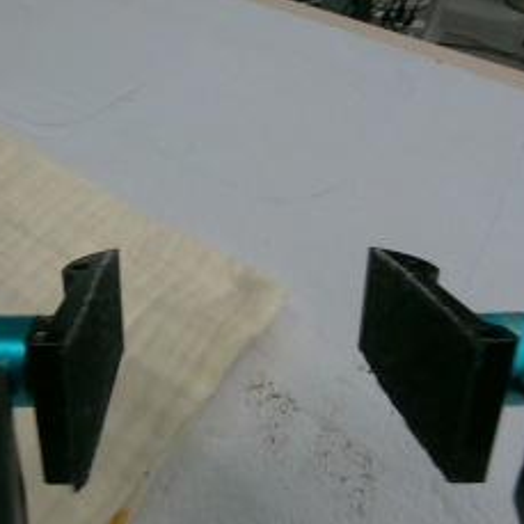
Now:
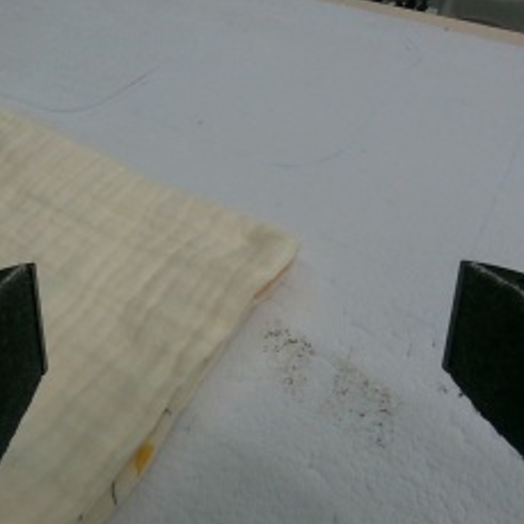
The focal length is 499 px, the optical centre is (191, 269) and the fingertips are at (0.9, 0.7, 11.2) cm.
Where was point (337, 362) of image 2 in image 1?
[320, 420]
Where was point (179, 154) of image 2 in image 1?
[167, 184]
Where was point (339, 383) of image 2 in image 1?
[322, 443]
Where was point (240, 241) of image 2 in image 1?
[227, 286]
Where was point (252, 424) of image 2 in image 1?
[232, 487]
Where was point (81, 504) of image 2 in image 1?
out of view
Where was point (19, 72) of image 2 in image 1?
[2, 79]
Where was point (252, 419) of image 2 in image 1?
[232, 482]
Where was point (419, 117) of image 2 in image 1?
[410, 155]
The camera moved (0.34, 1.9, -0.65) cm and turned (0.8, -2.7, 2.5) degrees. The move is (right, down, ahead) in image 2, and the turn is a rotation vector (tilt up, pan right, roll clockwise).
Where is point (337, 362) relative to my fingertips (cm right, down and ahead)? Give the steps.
Match in image 1: (320, 420)
Lens distortion: small
With the camera's turn undone = (320, 420) rotated by (-0.8, 2.7, -2.5) degrees = (353, 423)
Disparity in y = 423 - 362 = 61 px
Pixels from centre = 423 - 269 = 154 px
Depth = (focal length * move down - pixels from centre * move ahead) / disparity = (499 * 1.9 - 154 * (-0.65)) / 61 = (948.1 - (-100.1)) / 61 = 1048.2 / 61 = 17.2 cm
Right of the camera = (x - centre x) * depth / focal length = (337 - 191) * 17.2 / 499 = 5.0 cm
Down from the camera = (y - centre y) * depth / focal length = (362 - 269) * 17.2 / 499 = 3.2 cm
From the fingertips = (right, down, depth) - fingertips = (5.0, 3.2, 17.2) - (0.9, 0.7, 11.2) = (4.1, 2.5, 6.0) cm
Would the fingertips close on that exact spot? no
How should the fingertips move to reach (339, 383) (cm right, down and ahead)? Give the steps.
Match in image 1: (322, 443)
Lens distortion: small
With the camera's turn undone = (322, 443) rotated by (-0.8, 2.7, -2.5) degrees = (356, 447)
Disparity in y = 447 - 383 = 64 px
Pixels from centre = 447 - 269 = 178 px
Depth = (focal length * move down - pixels from centre * move ahead) / disparity = (499 * 1.9 - 178 * (-0.65)) / 64 = (948.1 - (-115.7)) / 64 = 1063.8 / 64 = 16.6 cm
Right of the camera = (x - centre x) * depth / focal length = (339 - 191) * 16.6 / 499 = 4.9 cm
Down from the camera = (y - centre y) * depth / focal length = (383 - 269) * 16.6 / 499 = 3.8 cm
From the fingertips = (right, down, depth) - fingertips = (4.9, 3.8, 16.6) - (0.9, 0.7, 11.2) = (4.0, 3.1, 5.4) cm
Would the fingertips close on that exact spot? no
